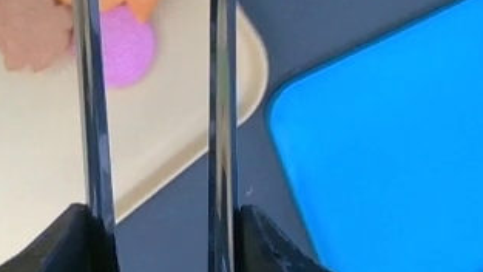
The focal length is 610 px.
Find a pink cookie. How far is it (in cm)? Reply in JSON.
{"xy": [128, 37], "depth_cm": 32.0}
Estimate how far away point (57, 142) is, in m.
0.33
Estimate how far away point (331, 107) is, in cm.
36.3
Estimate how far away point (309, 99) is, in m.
0.36
